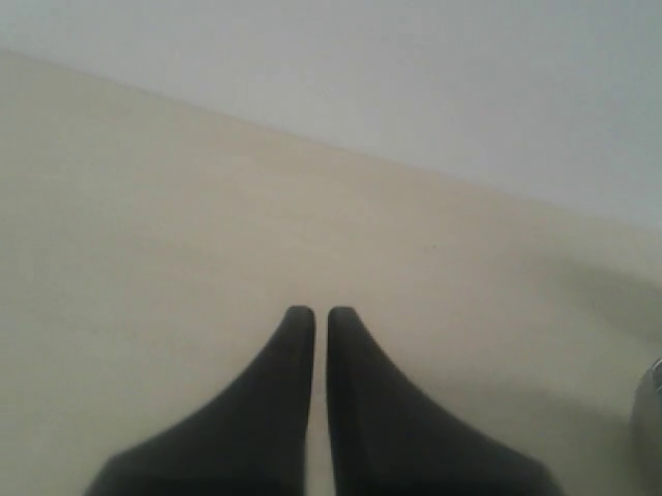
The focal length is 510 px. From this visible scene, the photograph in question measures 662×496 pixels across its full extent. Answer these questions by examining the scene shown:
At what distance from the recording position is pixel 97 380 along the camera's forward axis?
0.307 metres

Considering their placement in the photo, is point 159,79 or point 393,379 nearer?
point 393,379

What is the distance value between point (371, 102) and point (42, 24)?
1.298ft

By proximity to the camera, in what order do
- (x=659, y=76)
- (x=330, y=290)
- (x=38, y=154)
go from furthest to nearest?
(x=659, y=76) → (x=38, y=154) → (x=330, y=290)

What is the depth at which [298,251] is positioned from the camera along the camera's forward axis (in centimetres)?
45.9

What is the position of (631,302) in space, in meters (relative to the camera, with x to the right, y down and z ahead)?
(0.300, 0.077, 0.510)

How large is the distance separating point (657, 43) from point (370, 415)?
65.8 cm

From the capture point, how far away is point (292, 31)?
0.585m

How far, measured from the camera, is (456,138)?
65.2cm

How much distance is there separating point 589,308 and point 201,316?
0.357 m

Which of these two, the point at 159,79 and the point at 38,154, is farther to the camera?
the point at 159,79

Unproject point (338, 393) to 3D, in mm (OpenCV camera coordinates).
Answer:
(2, 26, 80)

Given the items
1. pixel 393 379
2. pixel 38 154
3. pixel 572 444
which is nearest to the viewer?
pixel 393 379

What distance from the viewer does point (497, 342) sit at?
0.413 meters

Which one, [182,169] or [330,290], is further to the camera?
[182,169]

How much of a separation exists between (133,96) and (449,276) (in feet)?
1.478

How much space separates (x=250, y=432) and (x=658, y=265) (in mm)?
660

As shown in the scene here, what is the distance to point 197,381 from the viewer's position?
1.055 feet

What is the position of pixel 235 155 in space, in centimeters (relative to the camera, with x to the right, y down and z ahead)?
(-10.8, -8.0, 58.7)

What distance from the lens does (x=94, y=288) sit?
0.369m

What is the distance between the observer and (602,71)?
0.593m

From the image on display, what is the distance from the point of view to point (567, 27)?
57.0 cm

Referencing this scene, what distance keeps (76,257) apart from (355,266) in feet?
0.745
